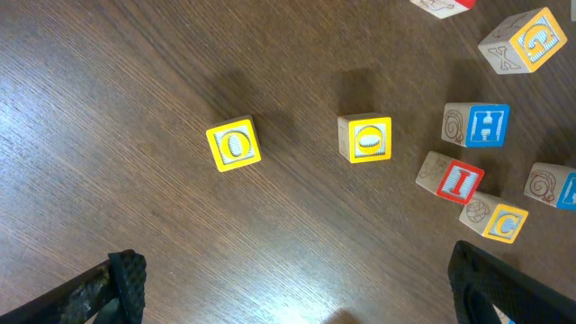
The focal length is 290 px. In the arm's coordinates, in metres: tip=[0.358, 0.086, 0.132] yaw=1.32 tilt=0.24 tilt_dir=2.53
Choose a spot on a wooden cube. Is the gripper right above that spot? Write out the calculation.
Wooden cube: pixel (525, 40)
Where the gripper would land: (271, 163)
Offset right in the image ≈ 0.170 m
Offset up in the image ≈ 0.091 m
Image right, in the arm's axes = (cos(yaw), sin(yaw)) = (cos(1.32), sin(1.32)) = (0.248, 0.969)
Image up, in the arm's axes = (-sin(yaw), cos(yaw)) = (-0.969, 0.248)
Move = offset right × image right + offset up × image up = 0.170 × (0.248, 0.969) + 0.091 × (-0.969, 0.248) = (-0.046, 0.187) m
Target = tip + move = (0.358, 0.086) + (-0.046, 0.187) = (0.312, 0.273) m
Distance to move = √((-0.046)² + 0.187²) = 0.193 m
Lined up (within 0.02 m)? 0.193 ≥ 0.02, so no
